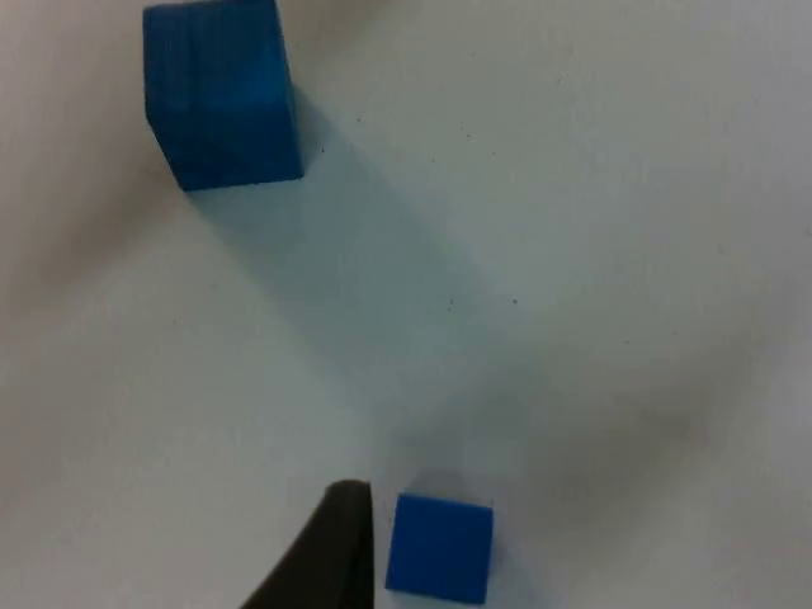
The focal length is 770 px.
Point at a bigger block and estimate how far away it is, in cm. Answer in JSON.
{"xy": [222, 95], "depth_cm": 28.0}
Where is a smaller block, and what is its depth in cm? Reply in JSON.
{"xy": [438, 547], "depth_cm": 23.2}
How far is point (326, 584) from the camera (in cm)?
8.2
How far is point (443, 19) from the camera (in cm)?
35.1
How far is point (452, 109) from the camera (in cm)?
33.3
